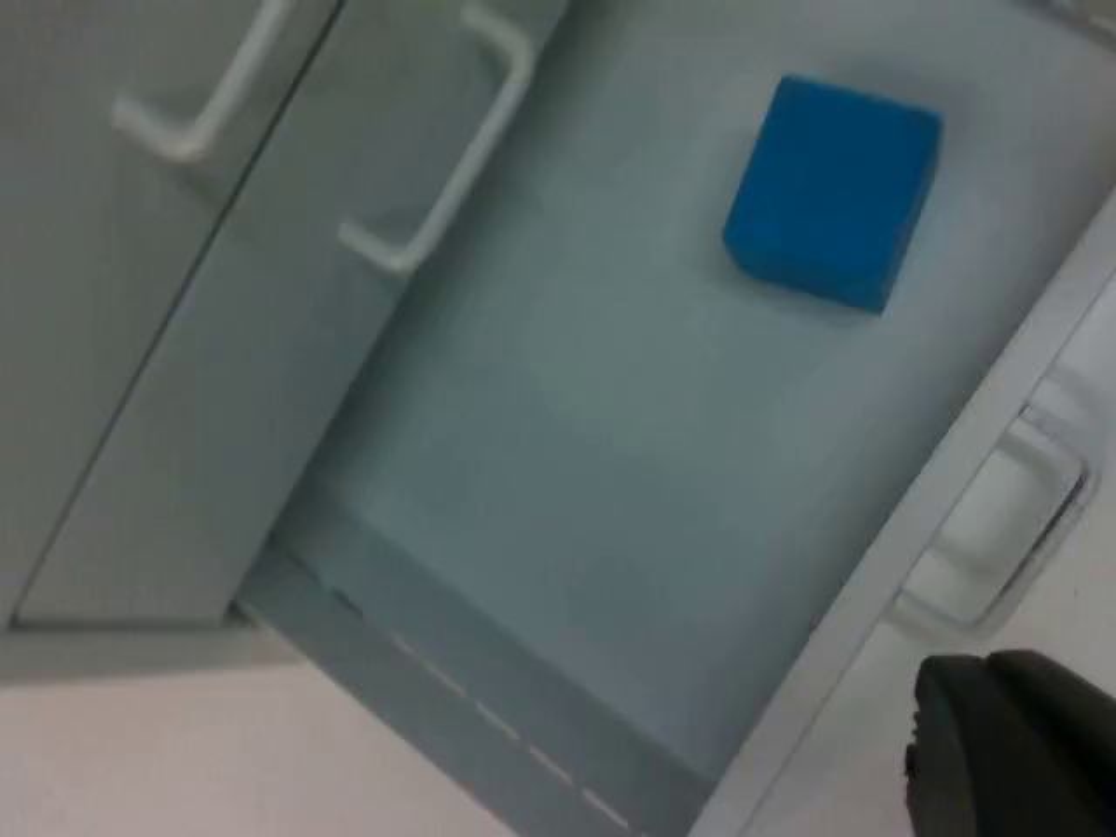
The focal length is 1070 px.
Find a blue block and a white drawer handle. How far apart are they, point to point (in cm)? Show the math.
Blue block: pixel (836, 194), depth ≈ 32.2 cm
White drawer handle: pixel (994, 543), depth ≈ 33.7 cm
Difference in the image plane ≈ 11.8 cm
Depth difference = 33.7 − 32.2 = 1.5 cm
Total distance = √(difference in the image plane² + depth difference²) = √(11.8² + 1.5²) = 11.9 cm
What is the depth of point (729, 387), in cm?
37.9
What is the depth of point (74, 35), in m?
0.208
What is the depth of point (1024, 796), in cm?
8.7
